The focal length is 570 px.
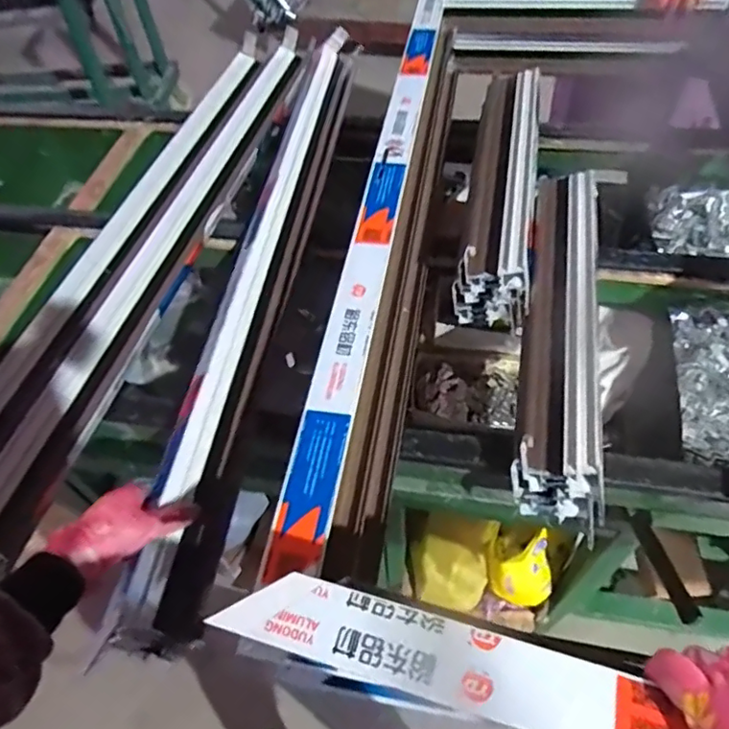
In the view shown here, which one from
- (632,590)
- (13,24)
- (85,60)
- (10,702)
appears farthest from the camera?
(13,24)

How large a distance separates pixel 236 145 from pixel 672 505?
84.5 centimetres

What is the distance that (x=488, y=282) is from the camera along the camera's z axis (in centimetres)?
71.5

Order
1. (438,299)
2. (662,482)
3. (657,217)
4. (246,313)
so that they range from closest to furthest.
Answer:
(662,482), (246,313), (438,299), (657,217)

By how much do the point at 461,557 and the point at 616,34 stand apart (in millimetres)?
1010

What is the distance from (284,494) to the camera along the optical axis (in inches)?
18.44

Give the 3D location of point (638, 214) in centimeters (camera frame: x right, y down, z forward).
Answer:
(48.1, -26.3, 99.7)

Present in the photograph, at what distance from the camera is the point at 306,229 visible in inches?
33.41

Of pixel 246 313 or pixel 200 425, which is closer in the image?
pixel 200 425

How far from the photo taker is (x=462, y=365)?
2.849 feet

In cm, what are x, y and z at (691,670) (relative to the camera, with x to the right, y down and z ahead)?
(17.1, 16.1, 29.8)

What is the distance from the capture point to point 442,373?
0.864 metres

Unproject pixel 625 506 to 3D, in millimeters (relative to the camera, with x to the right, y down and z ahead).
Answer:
(326, 178, 708)

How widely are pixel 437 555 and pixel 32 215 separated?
1.037m

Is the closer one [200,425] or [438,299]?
[200,425]

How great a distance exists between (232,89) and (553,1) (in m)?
0.602

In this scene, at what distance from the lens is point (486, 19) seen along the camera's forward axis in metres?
1.055

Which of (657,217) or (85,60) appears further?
(85,60)

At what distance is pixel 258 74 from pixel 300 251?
437mm

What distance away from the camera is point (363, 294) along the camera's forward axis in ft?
1.972

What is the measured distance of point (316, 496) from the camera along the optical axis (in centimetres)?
46.9

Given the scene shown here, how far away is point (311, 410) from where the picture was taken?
51.3 centimetres

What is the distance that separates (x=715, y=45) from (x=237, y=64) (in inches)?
33.96
